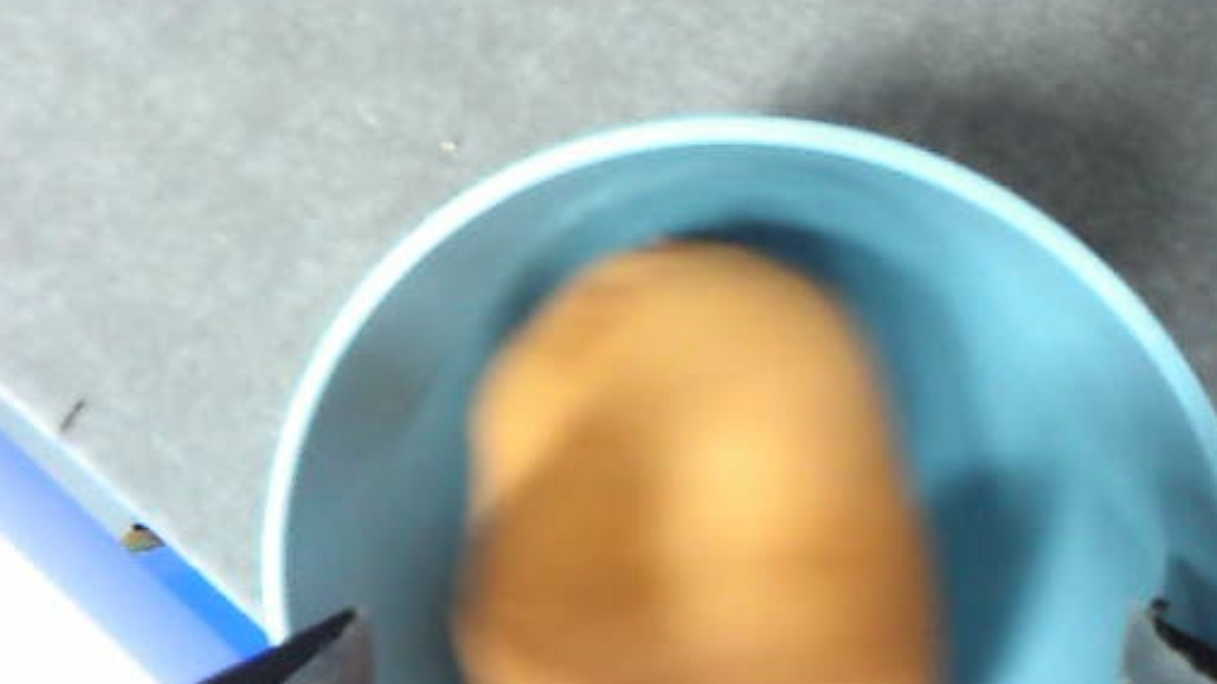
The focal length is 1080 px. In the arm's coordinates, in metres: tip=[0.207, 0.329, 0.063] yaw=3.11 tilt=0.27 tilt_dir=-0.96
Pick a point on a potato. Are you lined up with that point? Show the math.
Potato: at (695, 637)
Going straight down, the gripper lands at: (765, 637)
Gap right in the picture ~ -0.008 m
Gap up in the picture ~ 0.001 m
Picture right, in the arm's axes = (cos(yaw), sin(yaw)) = (cos(3.11), sin(3.11)) = (-1.000, 0.032)
Picture up, in the arm's axes = (-sin(yaw), cos(yaw)) = (-0.032, -1.000)
Move = gap right * picture right + gap up * picture up = -0.008 * (-1.000, 0.032) + 0.001 * (-0.032, -1.000) = (0.008, -0.001) m
New position = tip + move = (0.207, 0.329) + (0.008, -0.001) = (0.215, 0.328) m
Length of the move = sqrt(0.008**2 + (-0.001)**2) = 0.008 m
Lined up (within 0.02 m)? 0.008 < 0.02, so yes
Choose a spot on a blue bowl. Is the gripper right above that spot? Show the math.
Blue bowl: at (1071, 466)
Going straight down, the gripper lands at: (765, 637)
Gap right in the picture ~ 0.040 m
Gap up in the picture ~ 0.016 m
Picture right, in the arm's axes = (cos(yaw), sin(yaw)) = (cos(3.11), sin(3.11)) = (-1.000, 0.032)
Picture up, in the arm's axes = (-sin(yaw), cos(yaw)) = (-0.032, -1.000)
Move = gap right * picture right + gap up * picture up = 0.040 * (-1.000, 0.032) + 0.016 * (-0.032, -1.000) = (-0.041, -0.015) m
New position = tip + move = (0.207, 0.329) + (-0.041, -0.015) = (0.166, 0.314) m
Length of the move = sqrt((-0.041)**2 + (-0.015)**2) = 0.044 m
Lined up (within 0.02 m)? 0.044 >= 0.02, so no
